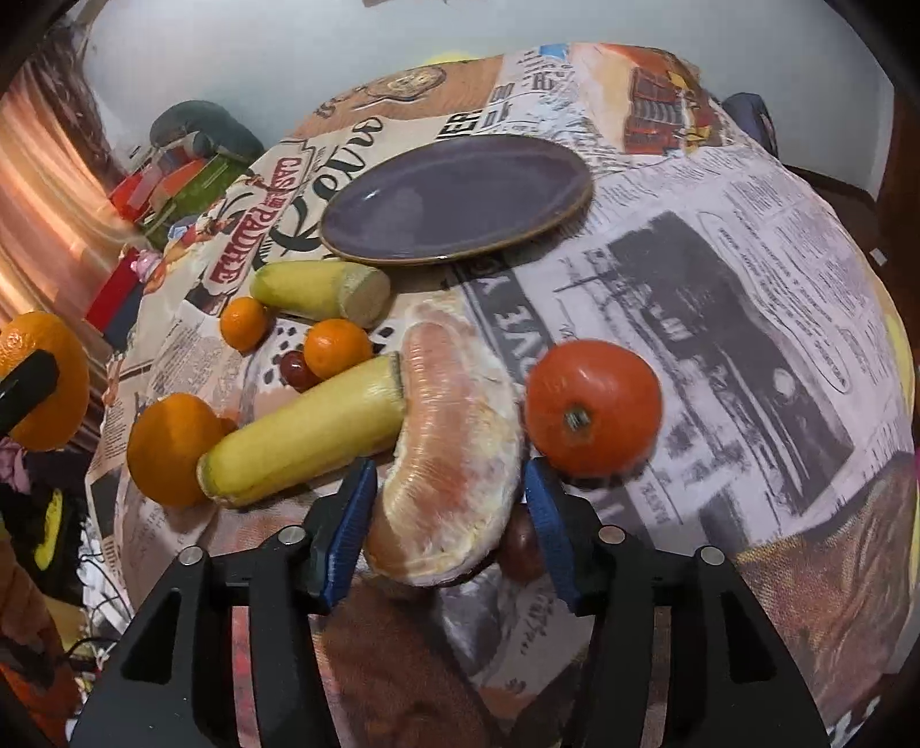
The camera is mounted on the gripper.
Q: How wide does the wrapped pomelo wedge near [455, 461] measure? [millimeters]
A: 42 mm.
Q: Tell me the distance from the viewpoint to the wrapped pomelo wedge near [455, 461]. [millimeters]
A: 111 mm.
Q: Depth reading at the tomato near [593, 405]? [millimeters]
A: 99 mm.
